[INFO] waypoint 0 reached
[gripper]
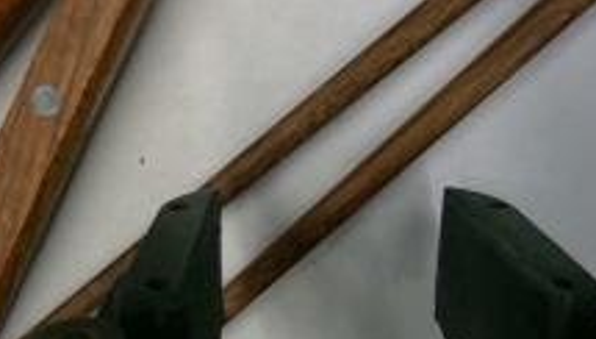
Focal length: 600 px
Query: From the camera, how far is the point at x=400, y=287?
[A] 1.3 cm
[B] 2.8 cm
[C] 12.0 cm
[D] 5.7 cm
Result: [C] 12.0 cm
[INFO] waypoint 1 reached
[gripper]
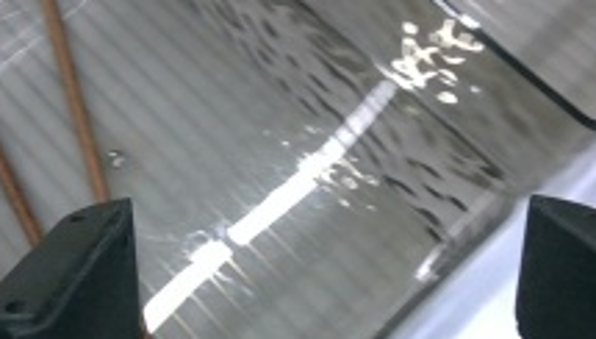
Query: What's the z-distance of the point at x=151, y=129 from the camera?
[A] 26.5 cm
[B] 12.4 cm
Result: [A] 26.5 cm
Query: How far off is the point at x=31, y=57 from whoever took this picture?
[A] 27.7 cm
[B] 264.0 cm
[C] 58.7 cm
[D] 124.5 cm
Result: [A] 27.7 cm
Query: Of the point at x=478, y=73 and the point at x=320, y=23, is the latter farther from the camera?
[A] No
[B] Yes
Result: [B] Yes
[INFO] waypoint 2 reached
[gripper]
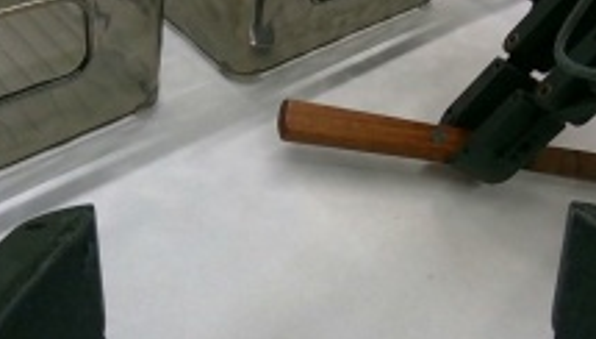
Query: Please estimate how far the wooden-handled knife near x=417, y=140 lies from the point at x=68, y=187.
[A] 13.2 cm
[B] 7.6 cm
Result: [A] 13.2 cm
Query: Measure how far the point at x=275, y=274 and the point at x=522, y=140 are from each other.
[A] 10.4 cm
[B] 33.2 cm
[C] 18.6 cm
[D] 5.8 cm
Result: [A] 10.4 cm
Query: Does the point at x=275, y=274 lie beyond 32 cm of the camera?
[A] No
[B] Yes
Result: [A] No
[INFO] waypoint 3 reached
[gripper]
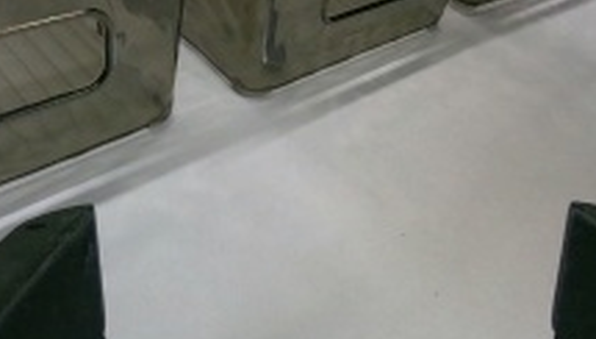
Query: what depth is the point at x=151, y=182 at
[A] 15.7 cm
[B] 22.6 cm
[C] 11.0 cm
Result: [B] 22.6 cm
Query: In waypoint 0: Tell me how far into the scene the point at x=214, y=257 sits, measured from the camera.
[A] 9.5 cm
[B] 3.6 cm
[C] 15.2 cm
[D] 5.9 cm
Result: [A] 9.5 cm
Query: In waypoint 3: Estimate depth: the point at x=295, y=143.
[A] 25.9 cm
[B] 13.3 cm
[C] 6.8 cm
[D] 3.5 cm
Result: [A] 25.9 cm
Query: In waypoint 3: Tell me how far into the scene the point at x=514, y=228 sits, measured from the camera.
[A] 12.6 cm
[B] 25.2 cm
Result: [B] 25.2 cm
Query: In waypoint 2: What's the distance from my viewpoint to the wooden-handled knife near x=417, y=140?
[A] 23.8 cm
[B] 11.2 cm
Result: [A] 23.8 cm
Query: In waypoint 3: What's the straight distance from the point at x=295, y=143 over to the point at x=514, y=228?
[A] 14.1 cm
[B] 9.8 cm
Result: [B] 9.8 cm
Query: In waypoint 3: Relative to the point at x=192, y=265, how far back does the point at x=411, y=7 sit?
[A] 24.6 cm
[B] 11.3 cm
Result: [B] 11.3 cm
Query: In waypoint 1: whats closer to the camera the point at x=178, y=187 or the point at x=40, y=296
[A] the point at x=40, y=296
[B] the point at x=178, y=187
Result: [A] the point at x=40, y=296
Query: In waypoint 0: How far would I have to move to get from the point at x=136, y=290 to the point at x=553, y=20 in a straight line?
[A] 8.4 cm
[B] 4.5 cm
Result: [A] 8.4 cm
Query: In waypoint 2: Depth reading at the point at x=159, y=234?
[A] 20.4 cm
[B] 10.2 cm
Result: [A] 20.4 cm
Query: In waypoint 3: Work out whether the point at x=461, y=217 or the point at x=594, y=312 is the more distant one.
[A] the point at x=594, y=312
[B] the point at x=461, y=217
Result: [B] the point at x=461, y=217
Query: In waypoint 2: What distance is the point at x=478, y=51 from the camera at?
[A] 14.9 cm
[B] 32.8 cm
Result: [B] 32.8 cm
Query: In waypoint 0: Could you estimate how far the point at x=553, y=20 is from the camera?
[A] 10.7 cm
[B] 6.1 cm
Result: [A] 10.7 cm
